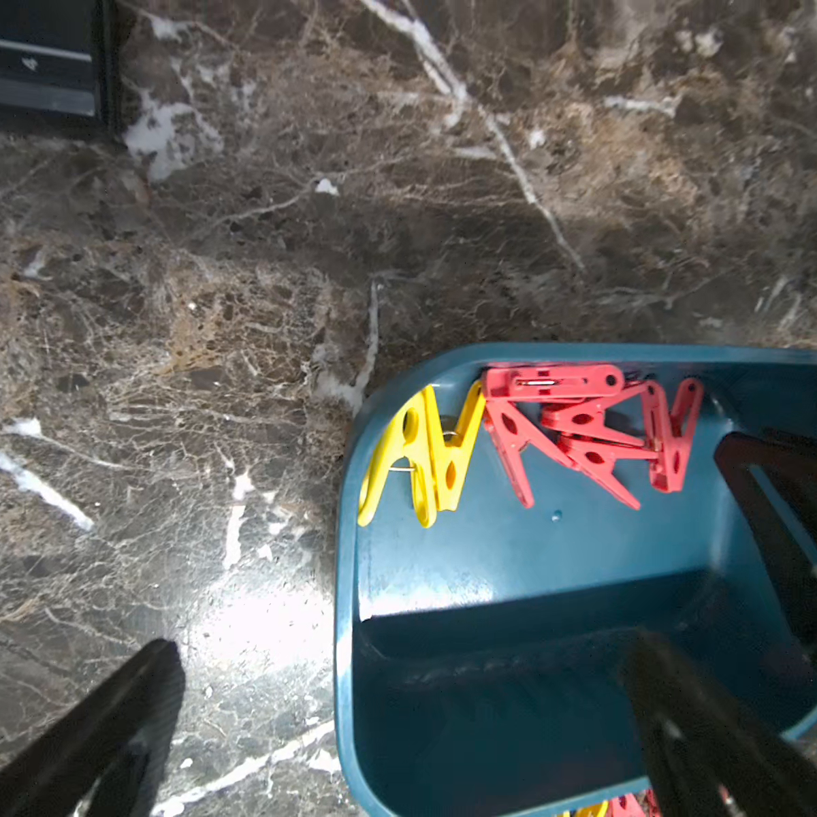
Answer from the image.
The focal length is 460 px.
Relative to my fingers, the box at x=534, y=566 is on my right.
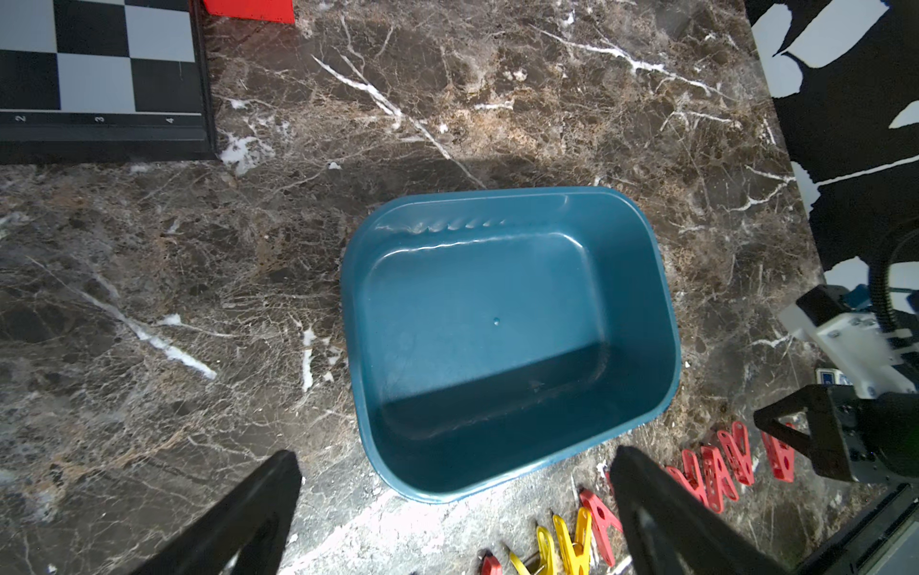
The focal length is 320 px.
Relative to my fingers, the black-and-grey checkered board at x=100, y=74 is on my left.
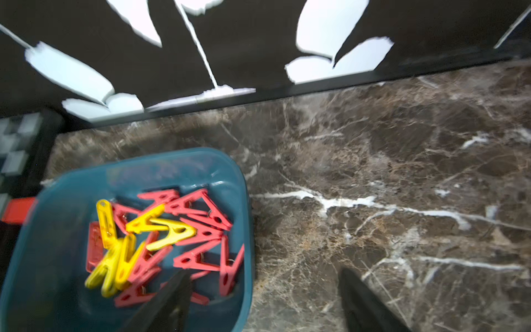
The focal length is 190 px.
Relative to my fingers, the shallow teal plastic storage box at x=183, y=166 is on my left.
